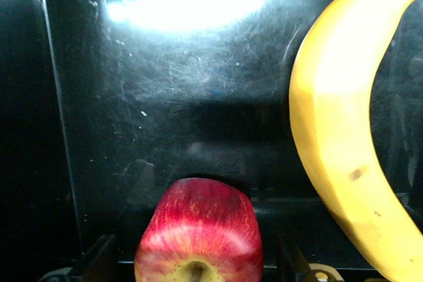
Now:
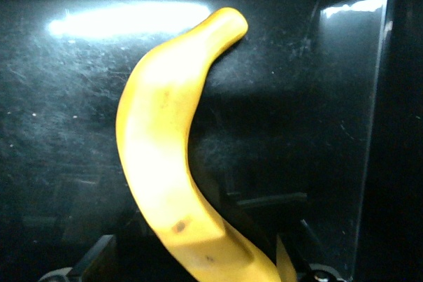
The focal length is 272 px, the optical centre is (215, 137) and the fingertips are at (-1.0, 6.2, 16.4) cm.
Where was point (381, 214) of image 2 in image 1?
out of view
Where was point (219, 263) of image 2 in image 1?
[386, 221]
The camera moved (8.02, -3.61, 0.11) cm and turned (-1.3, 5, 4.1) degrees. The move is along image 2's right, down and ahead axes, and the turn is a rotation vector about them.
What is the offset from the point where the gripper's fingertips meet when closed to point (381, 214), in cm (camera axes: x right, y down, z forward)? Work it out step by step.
Same point in image 1: out of view, so can't triangulate
Depth ≈ 18.0 cm
Right of the camera ≈ 11.1 cm
Down from the camera ≈ 5.2 cm
From the fingertips = (right, down, depth) - fingertips = (11.1, 5.2, 18.0) - (-1.0, 6.2, 16.4) = (12.1, -1.0, 1.6) cm
Would closing now pinch that exact spot? no
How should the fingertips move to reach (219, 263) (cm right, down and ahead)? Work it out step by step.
Same point in image 1: (386, 221)
Lens distortion: small
With the camera's turn undone = (386, 221) rotated by (1.3, -5, -4.1) degrees = (359, 199)
Parallax in x = 359 - 219 = 140 px
Pixels from centre = 359 - 215 = 144 px
Depth = (focal length · move right - pixels from centre · move ahead) / parallax = (272 · 8.02 - 144 · 0.11) / 140 = (2181.44 - 15.84) / 140 = 2165.6 / 140 = 15.5 cm
Right of the camera = (x - centre x) · depth / focal length = (219 - 215) · 15.5 / 272 = 0.2 cm
Down from the camera = (y - centre y) · depth / focal length = (263 - 137) · 15.5 / 272 = 7.2 cm
From the fingertips = (right, down, depth) - fingertips = (0.2, 7.2, 15.5) - (-1.0, 6.2, 16.4) = (1.2, 1.0, -0.9) cm
Would closing now pinch that exact spot? yes
